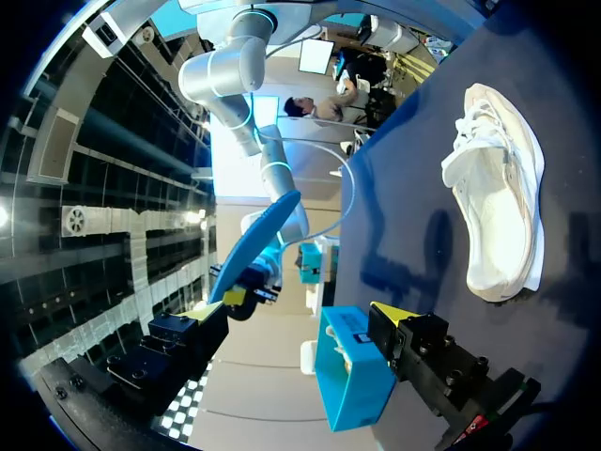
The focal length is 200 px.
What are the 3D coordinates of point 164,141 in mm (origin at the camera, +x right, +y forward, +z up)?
(-3708, 4177, 2456)

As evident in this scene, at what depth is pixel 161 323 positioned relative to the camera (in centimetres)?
6.0

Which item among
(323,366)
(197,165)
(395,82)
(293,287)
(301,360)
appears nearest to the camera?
(323,366)

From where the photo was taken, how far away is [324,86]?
2.058 m

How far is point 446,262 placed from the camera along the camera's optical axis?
29.0 centimetres

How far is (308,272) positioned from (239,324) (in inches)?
57.87

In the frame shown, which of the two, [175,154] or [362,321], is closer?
[362,321]

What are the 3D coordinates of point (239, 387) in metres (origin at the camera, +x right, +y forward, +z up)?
(-0.648, 1.607, -1.732)

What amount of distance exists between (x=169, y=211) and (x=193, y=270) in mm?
2366

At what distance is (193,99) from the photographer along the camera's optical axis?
1.060 feet

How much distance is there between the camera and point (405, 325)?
66 mm

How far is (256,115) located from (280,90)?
84.6 cm

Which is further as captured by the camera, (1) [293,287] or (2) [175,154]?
(2) [175,154]

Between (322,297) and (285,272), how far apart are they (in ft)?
2.486

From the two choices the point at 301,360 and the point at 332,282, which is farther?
the point at 301,360

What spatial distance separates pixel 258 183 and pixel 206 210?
17.448ft

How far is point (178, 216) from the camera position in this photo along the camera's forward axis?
17.589ft

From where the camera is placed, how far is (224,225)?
2315 mm

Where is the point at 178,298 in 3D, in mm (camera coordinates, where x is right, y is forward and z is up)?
(-3909, 5358, -2221)

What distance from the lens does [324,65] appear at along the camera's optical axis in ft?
6.166

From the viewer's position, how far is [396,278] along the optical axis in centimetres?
46.3

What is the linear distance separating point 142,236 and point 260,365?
4236mm

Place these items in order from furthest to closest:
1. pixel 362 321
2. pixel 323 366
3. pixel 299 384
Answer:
pixel 299 384, pixel 323 366, pixel 362 321
